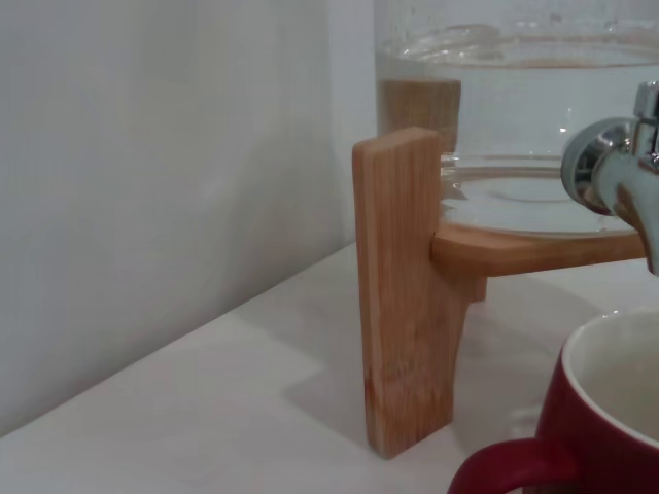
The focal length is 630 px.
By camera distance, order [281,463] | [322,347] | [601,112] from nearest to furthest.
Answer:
[601,112], [281,463], [322,347]

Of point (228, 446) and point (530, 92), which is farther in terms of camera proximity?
point (228, 446)

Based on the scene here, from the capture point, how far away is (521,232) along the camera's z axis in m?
0.241

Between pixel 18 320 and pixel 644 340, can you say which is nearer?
pixel 644 340

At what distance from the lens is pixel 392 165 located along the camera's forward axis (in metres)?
0.226

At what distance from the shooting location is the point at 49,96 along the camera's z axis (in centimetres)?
29.4

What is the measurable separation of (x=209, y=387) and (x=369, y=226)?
15.1 centimetres

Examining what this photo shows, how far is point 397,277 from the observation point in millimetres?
244

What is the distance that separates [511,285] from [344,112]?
16.7 cm

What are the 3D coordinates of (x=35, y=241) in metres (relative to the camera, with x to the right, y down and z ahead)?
(-0.139, -0.004, 0.307)

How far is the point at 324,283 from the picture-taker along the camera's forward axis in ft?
1.402

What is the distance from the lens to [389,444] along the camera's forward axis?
0.274 metres

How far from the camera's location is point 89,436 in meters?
0.303

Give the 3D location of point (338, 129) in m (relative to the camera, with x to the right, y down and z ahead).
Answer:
(0.011, -0.087, 0.449)

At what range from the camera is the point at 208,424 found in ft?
1.005

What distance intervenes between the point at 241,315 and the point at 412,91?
200 millimetres

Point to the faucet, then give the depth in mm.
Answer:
(623, 175), 199 mm

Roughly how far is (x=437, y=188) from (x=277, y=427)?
0.462 feet
